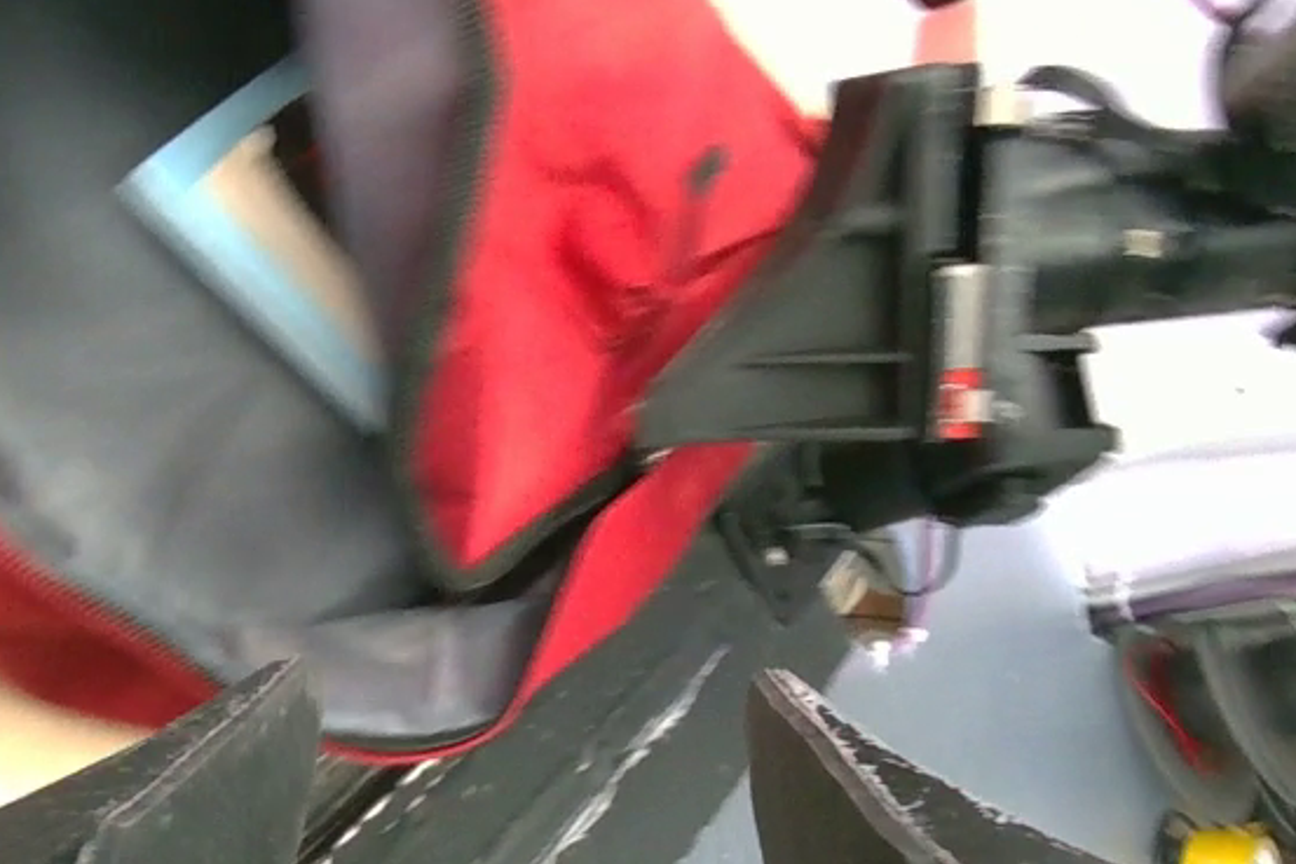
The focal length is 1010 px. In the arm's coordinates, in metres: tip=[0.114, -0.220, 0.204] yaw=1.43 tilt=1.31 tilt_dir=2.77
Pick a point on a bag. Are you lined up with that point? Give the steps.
Bag: pixel (584, 186)
Where the gripper would land if it went straight down: (100, 795)
Error right in the picture: about 0.096 m
Error up in the picture: about 0.206 m
Picture right, in the arm's axes = (cos(yaw), sin(yaw)) = (cos(1.43), sin(1.43)) = (0.140, 0.990)
Picture up, in the arm's axes = (-sin(yaw), cos(yaw)) = (-0.990, 0.140)
Move = error right * picture right + error up * picture up = 0.096 * (0.140, 0.990) + 0.206 * (-0.990, 0.140) = (-0.190, 0.124) m
Target = tip + move = (0.114, -0.220) + (-0.190, 0.124) = (-0.076, -0.096) m
Distance to move = sqrt((-0.190)^2 + 0.124^2) = 0.227 m
Lined up (within 0.02 m)? 0.227 >= 0.02, so no
